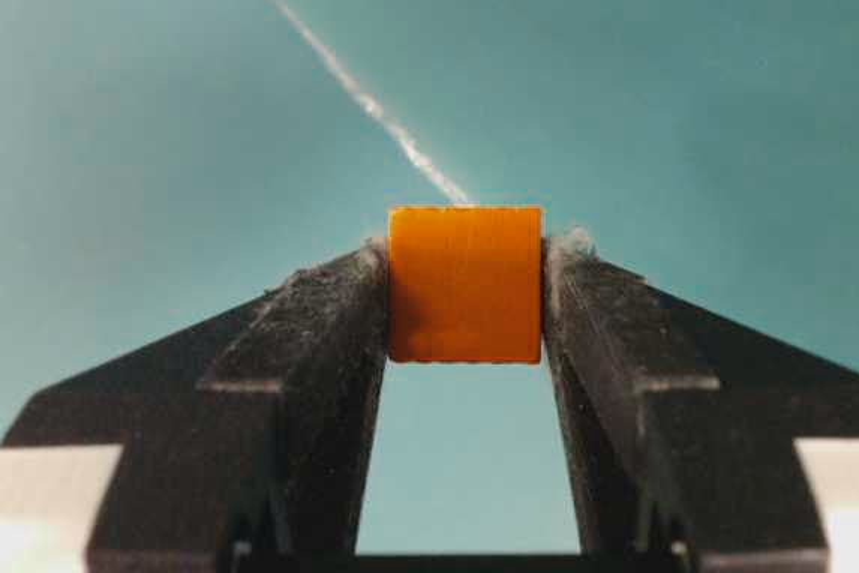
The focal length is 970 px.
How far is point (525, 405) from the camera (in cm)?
32.1
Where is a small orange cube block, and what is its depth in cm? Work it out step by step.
Location: (465, 264)
Endpoints: (464, 207), (464, 360)
Size in pixels = 360 - 207 = 153 px
Actual size ~ 2.2 cm
Depth = focal length * actual size / size in pixels = 970 * 2.2 / 153 = 13.9 cm
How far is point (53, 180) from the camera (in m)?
0.336
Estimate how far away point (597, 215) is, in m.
0.308
